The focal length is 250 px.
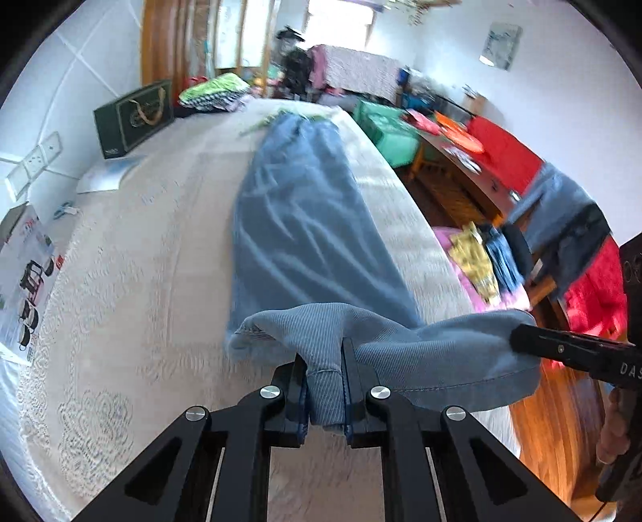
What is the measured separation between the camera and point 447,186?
6.807 ft

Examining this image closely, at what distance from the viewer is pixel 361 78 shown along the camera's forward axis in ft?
10.553

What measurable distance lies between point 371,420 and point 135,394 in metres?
0.264

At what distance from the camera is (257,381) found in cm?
22.9

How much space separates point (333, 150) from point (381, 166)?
0.130 meters

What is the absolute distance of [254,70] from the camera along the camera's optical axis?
9.303 ft

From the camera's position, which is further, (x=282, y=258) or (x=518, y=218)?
(x=518, y=218)

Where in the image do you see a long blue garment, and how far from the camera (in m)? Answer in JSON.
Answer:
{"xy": [297, 225], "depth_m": 0.354}

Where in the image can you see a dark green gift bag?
[133, 119]

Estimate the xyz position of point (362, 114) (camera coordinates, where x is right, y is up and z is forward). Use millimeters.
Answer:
(457, 1932, 2428)

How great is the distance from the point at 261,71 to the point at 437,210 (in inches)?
138.06

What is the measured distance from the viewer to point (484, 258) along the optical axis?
75.9cm

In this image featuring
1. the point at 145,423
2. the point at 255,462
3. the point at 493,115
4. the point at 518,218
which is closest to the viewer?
the point at 255,462

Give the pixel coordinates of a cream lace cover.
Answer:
[133, 257]

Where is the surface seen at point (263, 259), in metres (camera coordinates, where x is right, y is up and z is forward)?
(-0.078, 0.024, 0.310)

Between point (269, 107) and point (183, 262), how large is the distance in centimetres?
82.8

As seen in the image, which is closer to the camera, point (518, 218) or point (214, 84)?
point (214, 84)

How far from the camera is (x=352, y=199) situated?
0.413 meters

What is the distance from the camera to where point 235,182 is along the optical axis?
1.417ft

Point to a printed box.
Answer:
(24, 273)

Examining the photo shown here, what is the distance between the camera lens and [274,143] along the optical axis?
1.591 ft
